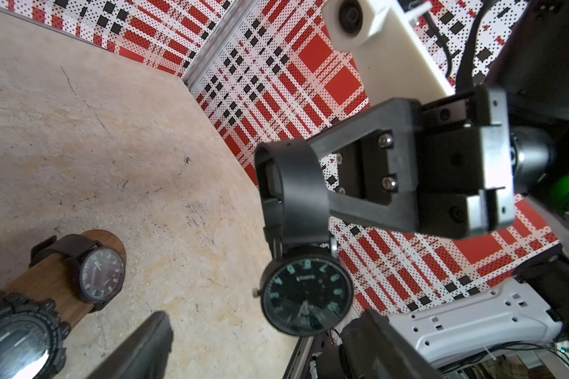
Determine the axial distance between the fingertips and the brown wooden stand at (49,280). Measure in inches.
Looks like 2.5 in.
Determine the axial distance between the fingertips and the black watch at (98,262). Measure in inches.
Looks like 3.4 in.
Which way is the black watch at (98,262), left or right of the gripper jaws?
Left!
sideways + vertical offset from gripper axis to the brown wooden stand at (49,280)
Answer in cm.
The gripper should go 14.9 cm left and 4.7 cm down.
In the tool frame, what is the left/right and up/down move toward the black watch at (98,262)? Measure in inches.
Aligning the claw with the black watch at (98,262) in the end effector's frame takes 5.1 in left and 2.1 in down.
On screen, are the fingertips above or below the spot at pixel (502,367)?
The fingertips appear above the spot at pixel (502,367) in the picture.
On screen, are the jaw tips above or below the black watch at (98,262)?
In the frame, the jaw tips are below the black watch at (98,262).
